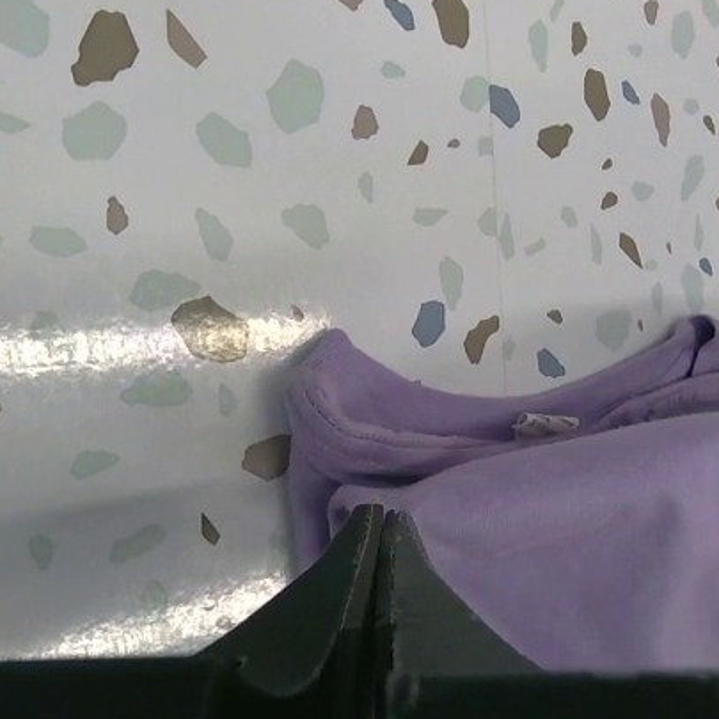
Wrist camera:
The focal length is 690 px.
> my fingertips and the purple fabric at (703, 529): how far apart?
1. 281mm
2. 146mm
2. 146mm
